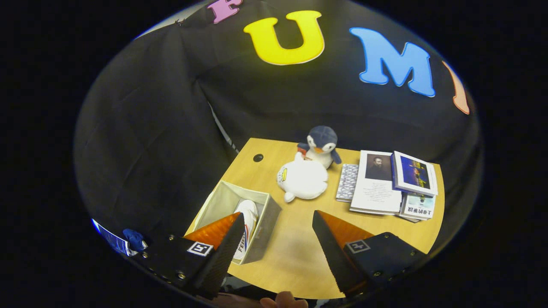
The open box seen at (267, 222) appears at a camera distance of 0.378m.
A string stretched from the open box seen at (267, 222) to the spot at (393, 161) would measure 0.479m.
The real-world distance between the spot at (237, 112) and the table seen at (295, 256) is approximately 0.876m.
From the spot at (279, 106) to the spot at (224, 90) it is 0.362m.
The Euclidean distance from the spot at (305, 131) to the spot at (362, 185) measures 0.417m.
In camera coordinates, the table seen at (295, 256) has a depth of 0.348m.
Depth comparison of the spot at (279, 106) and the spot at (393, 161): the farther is the spot at (279, 106).
